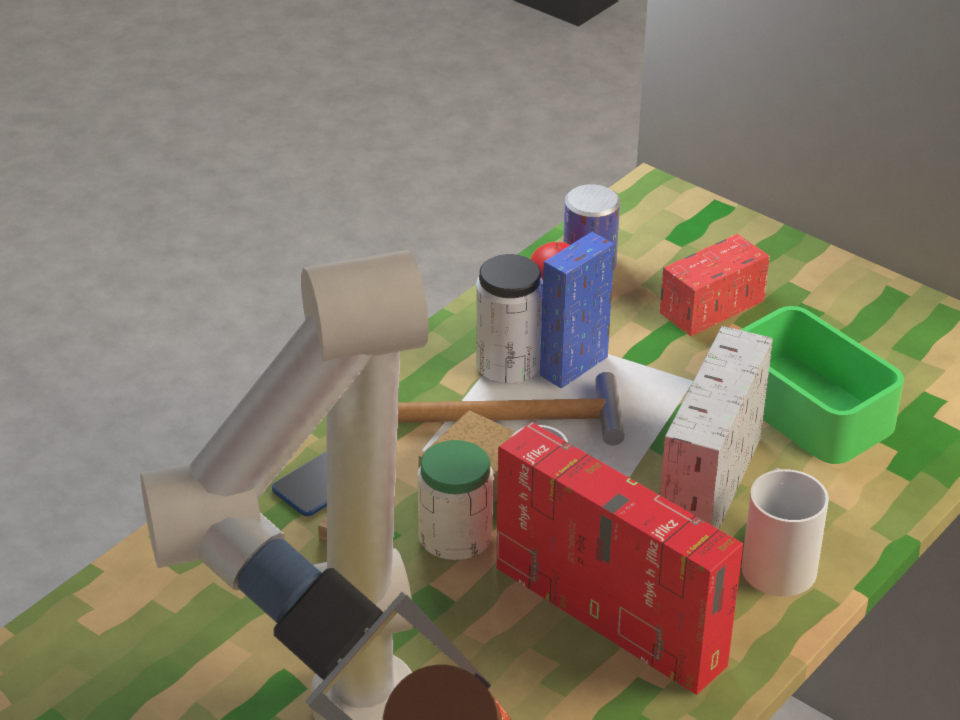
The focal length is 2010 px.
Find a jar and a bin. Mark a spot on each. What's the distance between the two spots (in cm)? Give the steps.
Jar: at (508, 318), depth ≈ 247.2 cm
Bin: at (829, 382), depth ≈ 254.7 cm
Offset in the image plane ≈ 41.6 cm
Depth offset = 254.7 − 247.2 = 7.5 cm
Straight-line distance = √(offset in the image plane² + depth offset²) = √(41.6² + 7.5²) = 42.3 cm
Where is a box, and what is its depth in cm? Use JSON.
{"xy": [717, 426], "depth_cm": 224.1}
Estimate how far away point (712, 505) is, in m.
2.262
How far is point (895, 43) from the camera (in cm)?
255.1
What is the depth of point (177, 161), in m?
4.565
